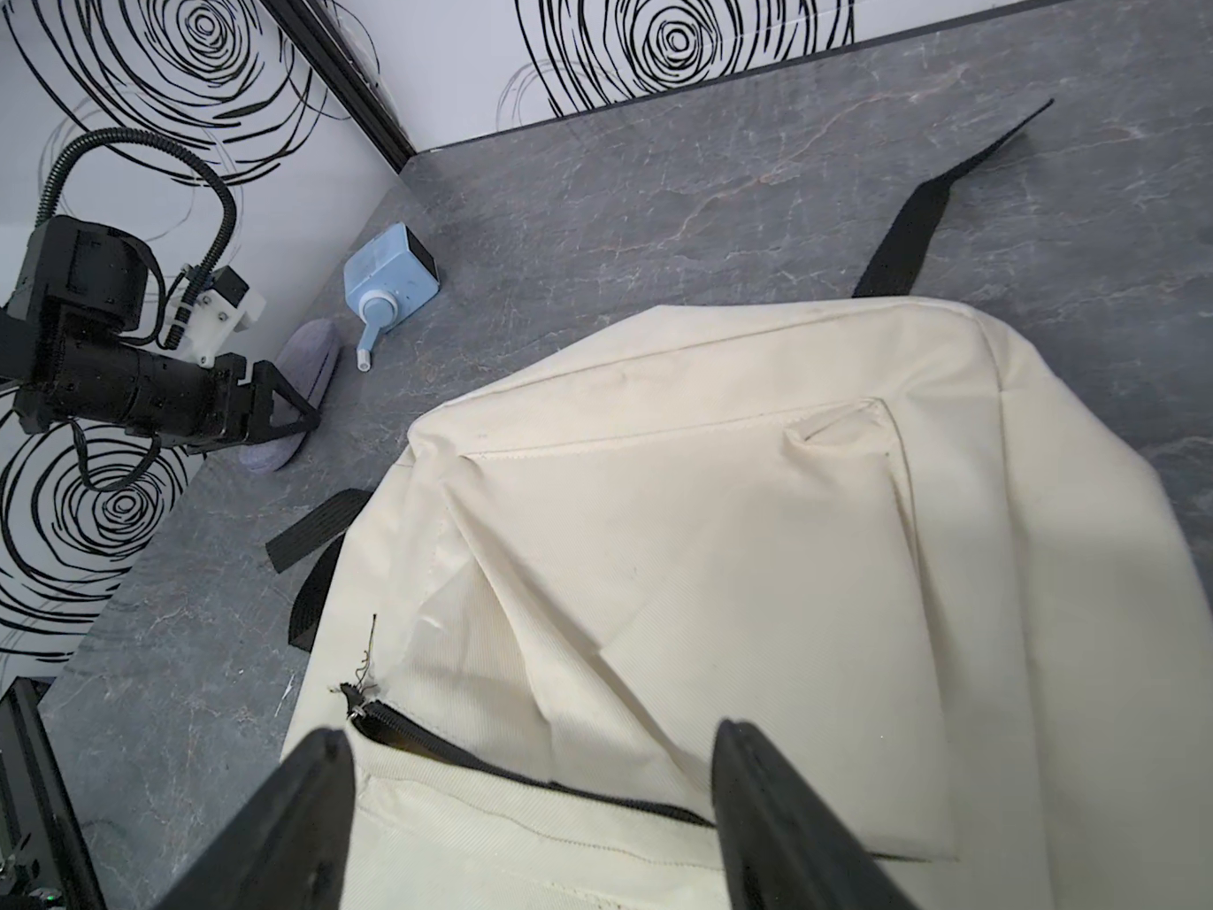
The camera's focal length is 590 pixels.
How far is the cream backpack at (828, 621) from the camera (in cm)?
24.5
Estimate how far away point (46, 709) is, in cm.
55.7
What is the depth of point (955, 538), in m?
0.198
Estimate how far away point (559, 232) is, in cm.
51.6
